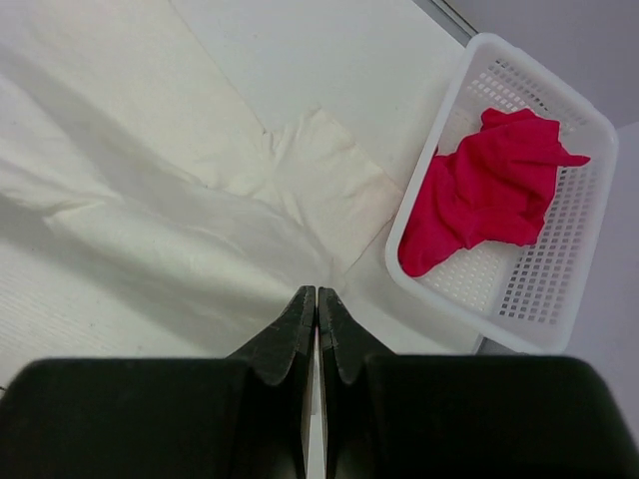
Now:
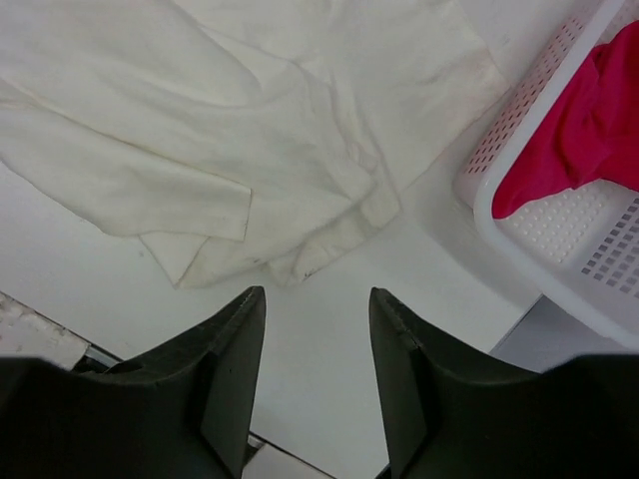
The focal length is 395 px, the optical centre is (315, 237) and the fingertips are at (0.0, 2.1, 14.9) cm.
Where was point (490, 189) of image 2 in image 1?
[393, 250]
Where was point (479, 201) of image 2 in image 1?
[387, 260]
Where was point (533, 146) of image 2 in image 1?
[417, 218]
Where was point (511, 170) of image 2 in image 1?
[406, 236]
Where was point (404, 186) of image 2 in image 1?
[346, 269]
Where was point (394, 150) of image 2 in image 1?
[334, 244]
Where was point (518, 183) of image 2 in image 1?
[418, 247]
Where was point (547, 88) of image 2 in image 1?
[413, 179]
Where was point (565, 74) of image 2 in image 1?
[421, 170]
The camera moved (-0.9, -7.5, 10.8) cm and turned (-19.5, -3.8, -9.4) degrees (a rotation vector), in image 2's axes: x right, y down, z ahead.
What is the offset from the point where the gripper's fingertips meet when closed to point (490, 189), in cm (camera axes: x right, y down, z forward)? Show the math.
Same point in image 1: (393, 250)
Lens distortion: small
Without the rotation = (393, 250) rotated by (19.5, 3.8, 9.4) degrees = (433, 127)
Disparity in y = 127 − 189 = -62 px
Pixels from centre = 127 − 237 = -110 px
Depth = (focal length × move down − pixels from centre × move ahead) / disparity = (395 × (-7.5) − (-110) × 10.8) / (-62) = (-2962.5 − (-1188)) / (-62) = -1774.5 / (-62) = 28.6 cm
Right of the camera ≈ 12.7 cm
Down from the camera ≈ -3.6 cm
Offset = (right, down, depth) − fingertips = (12.7, -3.6, 28.6) − (0.0, 2.1, 14.9) = (12.7, -5.7, 13.7) cm
Would closing now pinch that exact spot? no
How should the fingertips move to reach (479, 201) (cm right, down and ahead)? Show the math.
Same point in image 1: (387, 260)
Lens distortion: small
Without the rotation = (387, 260) rotated by (19.5, 3.8, 9.4) degrees = (424, 137)
Disparity in y = 137 − 201 = -64 px
Pixels from centre = 137 − 237 = -100 px
Depth = (focal length × move down − pixels from centre × move ahead) / disparity = (395 × (-7.5) − (-100) × 10.8) / (-64) = (-2962.5 − (-1080)) / (-64) = -1882.5 / (-64) = 29.4 cm
Right of the camera ≈ 12.3 cm
Down from the camera ≈ -2.8 cm
Offset = (right, down, depth) − fingertips = (12.3, -2.8, 29.4) − (0.0, 2.1, 14.9) = (12.3, -4.9, 14.5) cm
Would closing now pinch that exact spot? no
